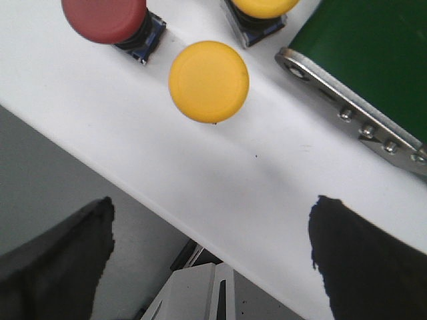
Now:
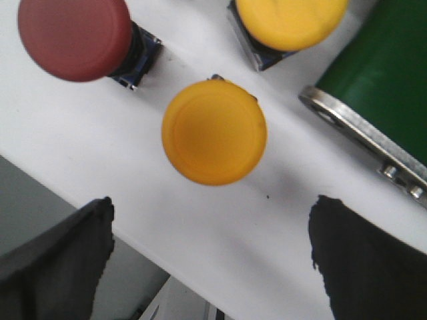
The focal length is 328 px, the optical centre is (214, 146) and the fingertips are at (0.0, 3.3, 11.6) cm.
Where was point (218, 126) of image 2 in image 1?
[211, 74]
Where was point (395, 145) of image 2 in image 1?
[346, 87]
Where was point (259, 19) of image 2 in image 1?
out of view
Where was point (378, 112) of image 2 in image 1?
[333, 63]
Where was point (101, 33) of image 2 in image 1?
[125, 3]
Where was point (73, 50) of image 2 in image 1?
[103, 16]
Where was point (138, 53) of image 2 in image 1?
[148, 30]
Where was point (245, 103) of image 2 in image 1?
[232, 57]
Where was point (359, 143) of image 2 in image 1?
[323, 93]
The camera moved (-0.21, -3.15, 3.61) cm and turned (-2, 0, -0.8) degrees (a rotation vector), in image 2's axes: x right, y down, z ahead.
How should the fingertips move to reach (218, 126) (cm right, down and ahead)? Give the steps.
Match in image 1: (211, 74)
Lens distortion: small
With the camera's turn undone = (211, 74) rotated by (2, 0, 0.8) degrees = (212, 62)
Parallax in y = 62 - 126 = -64 px
Pixels from centre = 62 - 146 = -84 px
Depth = (focal length * move down - pixels from centre * move ahead) / parallax = (328 * (-3.15) - (-84) * 3.61) / (-64) = (-1033.2 - (-303.24)) / (-64) = -729.96 / (-64) = 11.4 cm
Right of the camera = (x - centre x) * depth / focal length = (218 - 214) * 11.4 / 328 = 0.1 cm
Down from the camera = (y - centre y) * depth / focal length = (126 - 146) * 11.4 / 328 = -0.7 cm
Offset = (right, down, depth) - fingertips = (0.1, -0.7, 11.4) - (0.0, 3.3, 11.6) = (0.1, -4.0, -0.2) cm
Between the fingers? no
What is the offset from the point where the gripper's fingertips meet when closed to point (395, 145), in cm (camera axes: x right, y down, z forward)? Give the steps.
Match in image 1: (346, 87)
Lens distortion: small
With the camera's turn undone = (346, 87) rotated by (2, 0, 0.8) degrees = (348, 77)
Parallax in y = 77 - 145 = -68 px
Pixels from centre = 77 - 146 = -69 px
Depth = (focal length * move down - pixels from centre * move ahead) / parallax = (328 * (-3.15) - (-69) * 3.61) / (-68) = (-1033.2 - (-249.09)) / (-68) = -784.11 / (-68) = 11.5 cm
Right of the camera = (x - centre x) * depth / focal length = (395 - 214) * 11.5 / 328 = 6.3 cm
Down from the camera = (y - centre y) * depth / focal length = (145 - 146) * 11.5 / 328 = 0.0 cm
Offset = (right, down, depth) - fingertips = (6.3, 0.0, 11.5) - (0.0, 3.3, 11.6) = (6.3, -3.3, -0.1) cm
Between the fingers? no
